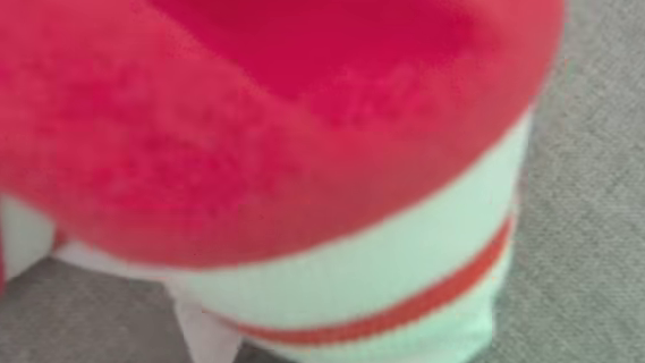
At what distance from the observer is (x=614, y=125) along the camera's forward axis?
126mm

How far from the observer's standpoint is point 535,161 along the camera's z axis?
0.118 metres

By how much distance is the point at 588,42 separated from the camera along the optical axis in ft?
0.442

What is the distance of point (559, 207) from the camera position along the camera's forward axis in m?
0.115

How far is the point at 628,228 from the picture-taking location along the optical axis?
0.116 metres

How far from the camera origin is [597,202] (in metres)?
0.117

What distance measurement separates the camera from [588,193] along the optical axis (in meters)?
0.118
